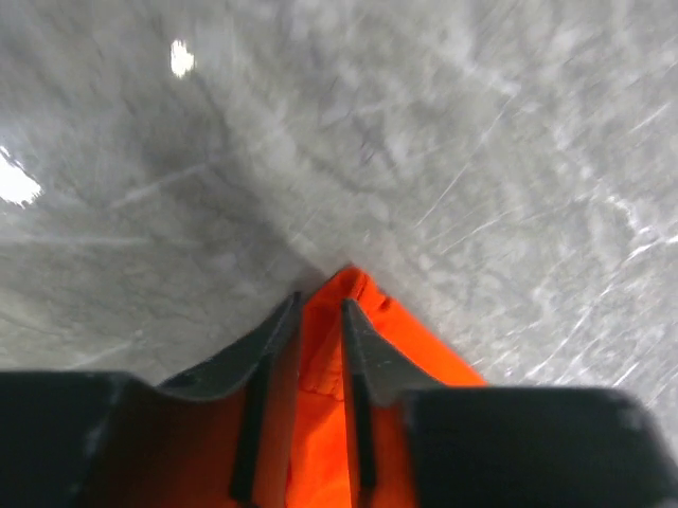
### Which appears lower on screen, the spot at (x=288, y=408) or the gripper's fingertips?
the spot at (x=288, y=408)

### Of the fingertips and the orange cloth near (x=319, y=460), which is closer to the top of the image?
the fingertips

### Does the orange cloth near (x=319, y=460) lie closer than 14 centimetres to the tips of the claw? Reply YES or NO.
YES

